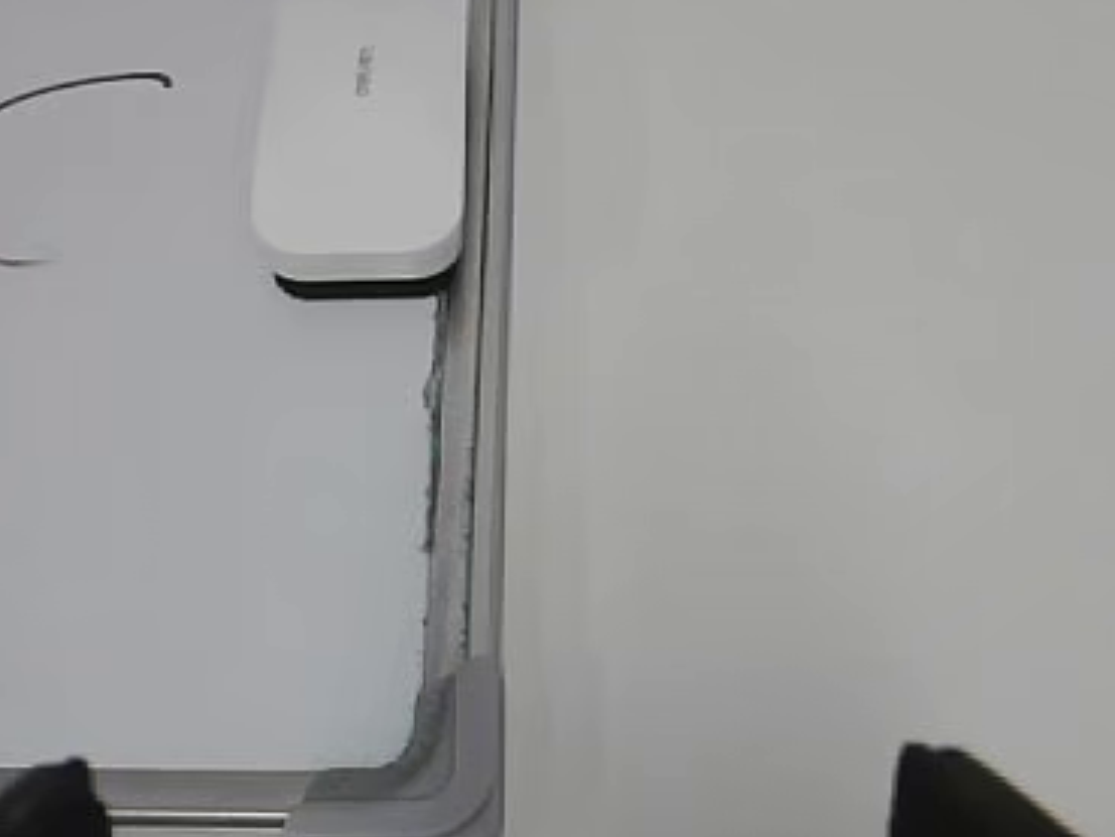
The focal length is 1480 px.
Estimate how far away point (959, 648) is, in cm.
36.8
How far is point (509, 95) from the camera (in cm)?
48.9
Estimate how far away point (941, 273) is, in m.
0.441
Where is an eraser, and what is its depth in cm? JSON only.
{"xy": [364, 125], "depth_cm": 45.3}
